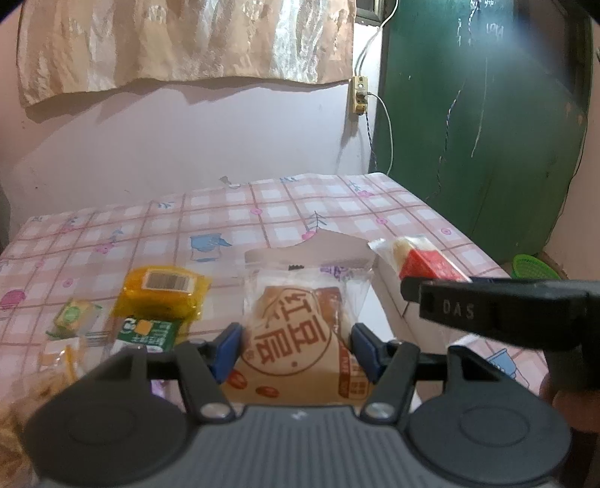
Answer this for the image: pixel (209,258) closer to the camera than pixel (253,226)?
yes
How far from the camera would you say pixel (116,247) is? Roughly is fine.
0.34 m
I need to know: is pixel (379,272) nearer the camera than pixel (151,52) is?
yes
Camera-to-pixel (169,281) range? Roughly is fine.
0.24 m
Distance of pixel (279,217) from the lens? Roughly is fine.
0.43 m
